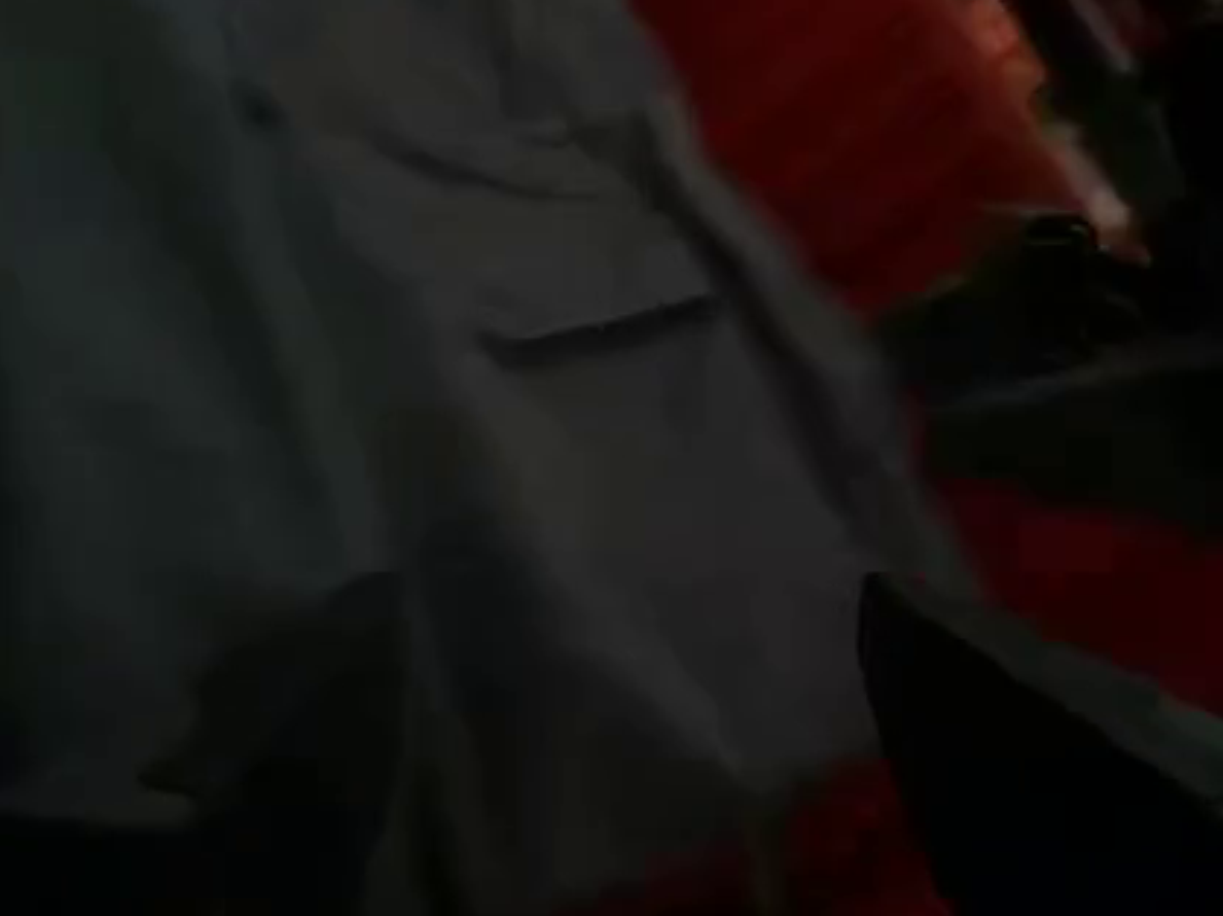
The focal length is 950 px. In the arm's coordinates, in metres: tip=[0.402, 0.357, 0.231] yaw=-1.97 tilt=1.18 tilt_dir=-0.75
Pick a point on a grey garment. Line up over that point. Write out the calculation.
Grey garment: pixel (237, 281)
Going straight down, the gripper lands at: (427, 744)
Offset right in the picture ≈ -0.047 m
Offset up in the picture ≈ 0.064 m
Picture right, in the arm's axes = (cos(yaw), sin(yaw)) = (cos(-1.97), sin(-1.97)) = (-0.389, -0.921)
Picture up, in the arm's axes = (-sin(yaw), cos(yaw)) = (0.921, -0.389)
Move = offset right * picture right + offset up * picture up = -0.047 * (-0.389, -0.921) + 0.064 * (0.921, -0.389) = (0.077, 0.018) m
Target = tip + move = (0.402, 0.357) + (0.077, 0.018) = (0.479, 0.375) m
Length of the move = sqrt(0.077^2 + 0.018^2) = 0.079 m
Lined up to begin with (within 0.02 m)? 0.079 >= 0.02, so no
